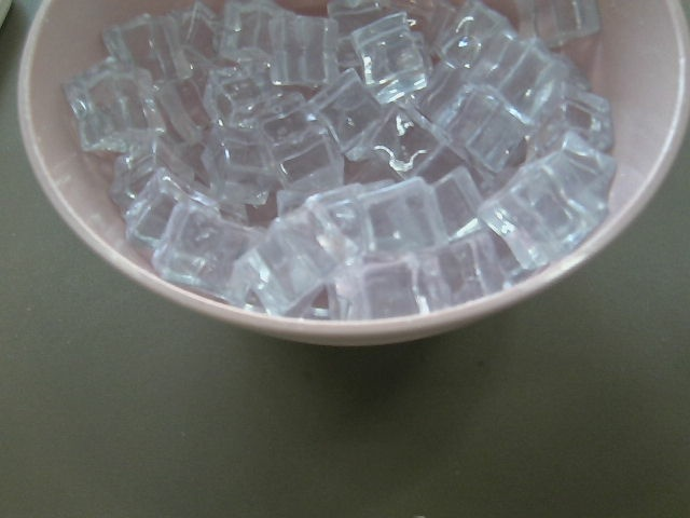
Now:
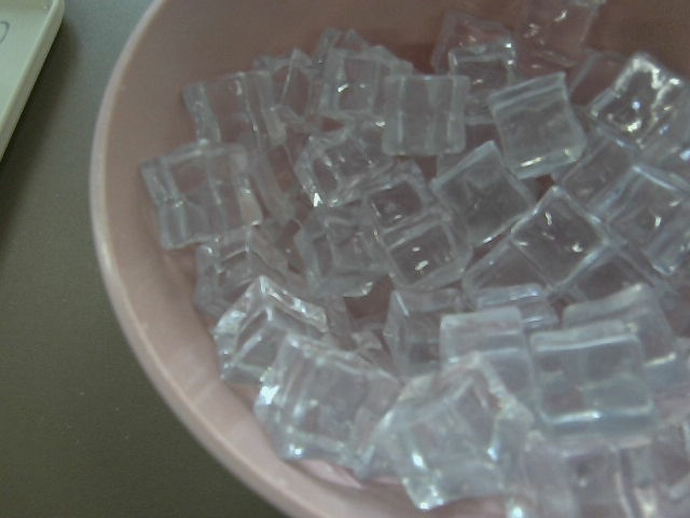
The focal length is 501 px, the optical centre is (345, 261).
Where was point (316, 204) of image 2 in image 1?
[218, 127]
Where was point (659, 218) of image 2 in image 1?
[482, 122]
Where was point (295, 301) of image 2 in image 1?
[193, 193]
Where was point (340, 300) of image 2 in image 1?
[241, 207]
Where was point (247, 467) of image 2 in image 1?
[126, 262]
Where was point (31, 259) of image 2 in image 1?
out of view
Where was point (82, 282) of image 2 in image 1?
[28, 218]
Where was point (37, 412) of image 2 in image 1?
out of view
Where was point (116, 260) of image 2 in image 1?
[37, 141]
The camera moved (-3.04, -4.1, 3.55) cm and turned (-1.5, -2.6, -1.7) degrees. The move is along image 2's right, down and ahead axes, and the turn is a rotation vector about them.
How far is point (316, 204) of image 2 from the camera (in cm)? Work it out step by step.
In image 1: (218, 127)
Lens distortion: small
Corrected for the turn = (218, 127) rotated by (1.5, 2.6, 1.7) degrees = (245, 111)
Parallax in y = 111 − 204 = -93 px
Pixels from centre = 111 − 261 = -150 px
Depth = (focal length × move down − pixels from centre × move ahead) ÷ parallax = (501 × (-4.1) − (-150) × 3.55) ÷ (-93) = (-2054.1 − (-532.5)) ÷ (-93) = -1521.6 ÷ (-93) = 16.4 cm
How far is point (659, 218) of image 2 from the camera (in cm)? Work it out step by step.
In image 1: (482, 122)
Lens distortion: small
Corrected for the turn = (482, 122) rotated by (1.5, 2.6, 1.7) degrees = (512, 110)
Parallax in x = 512 − 659 = -147 px
Pixels from centre = 512 − 345 = 167 px
Depth = (focal length × move right − pixels from centre × move ahead) ÷ parallax = (501 × (-3.04) − 167 × 3.55) ÷ (-147) = (-1523.04 − 592.85) ÷ (-147) = -2115.89 ÷ (-147) = 14.4 cm
